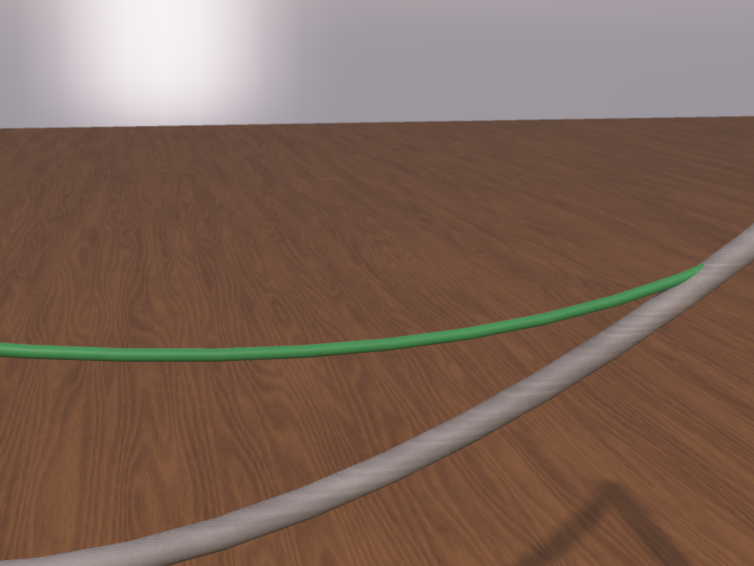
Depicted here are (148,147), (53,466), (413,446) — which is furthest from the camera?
(148,147)

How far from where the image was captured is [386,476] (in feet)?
1.274

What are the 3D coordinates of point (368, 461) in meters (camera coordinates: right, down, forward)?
(-0.002, 0.051, 0.390)

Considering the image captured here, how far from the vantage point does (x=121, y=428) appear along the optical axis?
1101mm

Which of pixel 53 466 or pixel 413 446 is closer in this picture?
pixel 413 446

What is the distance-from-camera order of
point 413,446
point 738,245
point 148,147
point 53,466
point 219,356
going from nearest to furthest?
point 219,356
point 413,446
point 738,245
point 53,466
point 148,147

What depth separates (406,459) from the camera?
1.281ft

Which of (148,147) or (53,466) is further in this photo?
(148,147)

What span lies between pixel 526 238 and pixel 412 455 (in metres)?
1.681

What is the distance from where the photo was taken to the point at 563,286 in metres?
1.684

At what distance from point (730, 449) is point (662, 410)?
11.1 centimetres

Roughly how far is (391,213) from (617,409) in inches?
47.67

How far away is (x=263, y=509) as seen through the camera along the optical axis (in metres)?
0.377

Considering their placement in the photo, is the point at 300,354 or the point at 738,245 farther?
the point at 738,245

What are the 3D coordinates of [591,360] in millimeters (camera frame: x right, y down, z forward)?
(64, 23, 409)

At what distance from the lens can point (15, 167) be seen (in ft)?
10.105

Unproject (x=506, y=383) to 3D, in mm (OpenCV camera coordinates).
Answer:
(116, 90, 1234)

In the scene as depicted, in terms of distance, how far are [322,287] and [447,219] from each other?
0.606m

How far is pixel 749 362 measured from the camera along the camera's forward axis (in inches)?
51.47

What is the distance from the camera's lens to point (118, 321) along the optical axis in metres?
1.494

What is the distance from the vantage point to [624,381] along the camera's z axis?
4.067 feet

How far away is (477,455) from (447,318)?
0.482 m

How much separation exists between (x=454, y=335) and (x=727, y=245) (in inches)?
3.81
